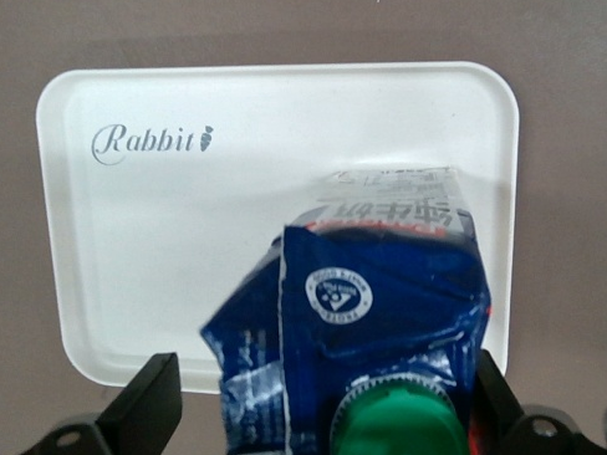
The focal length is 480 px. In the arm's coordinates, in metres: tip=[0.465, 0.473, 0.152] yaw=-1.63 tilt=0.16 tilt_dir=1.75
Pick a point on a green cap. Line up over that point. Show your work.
Green cap: pixel (393, 433)
Where the gripper would land: (322, 358)
Error right in the image ≈ 0.027 m
Error up in the image ≈ 0.012 m (measured in the arm's xy plane; from this camera angle, the point appears below the landing spot)
Image right, in the arm's axes = (cos(yaw), sin(yaw)) = (cos(-1.63), sin(-1.63)) = (-0.059, -0.998)
Image up, in the arm's axes = (-sin(yaw), cos(yaw)) = (0.998, -0.059)
Move = error right × image right + error up × image up = 0.027 × (-0.059, -0.998) + 0.012 × (0.998, -0.059) = (0.010, -0.028) m
Goal = tip + move = (0.465, 0.473) + (0.010, -0.028) = (0.475, 0.445) m
Distance to move = √(0.010² + (-0.028)²) = 0.030 m
Lined up to begin with (within 0.02 m)? 0.030 ≥ 0.02, so no
